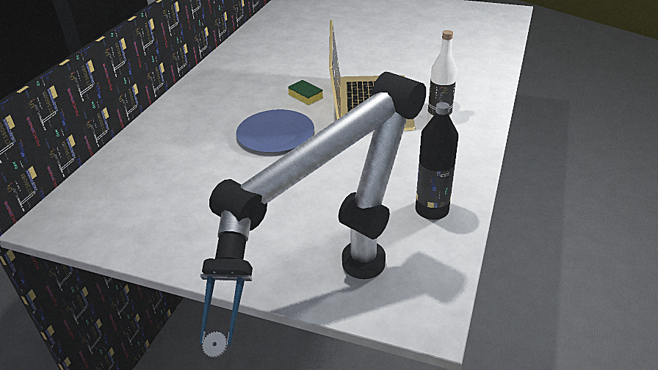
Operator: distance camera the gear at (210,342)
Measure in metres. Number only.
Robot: 1.00
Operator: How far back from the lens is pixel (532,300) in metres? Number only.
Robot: 2.38
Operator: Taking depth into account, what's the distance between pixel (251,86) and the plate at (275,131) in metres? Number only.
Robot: 0.33
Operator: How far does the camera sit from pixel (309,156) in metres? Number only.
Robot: 1.12
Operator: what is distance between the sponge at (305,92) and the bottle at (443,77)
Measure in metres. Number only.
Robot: 0.48
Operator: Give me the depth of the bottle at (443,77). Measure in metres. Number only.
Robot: 1.70
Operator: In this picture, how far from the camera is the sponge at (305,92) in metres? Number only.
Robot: 1.95
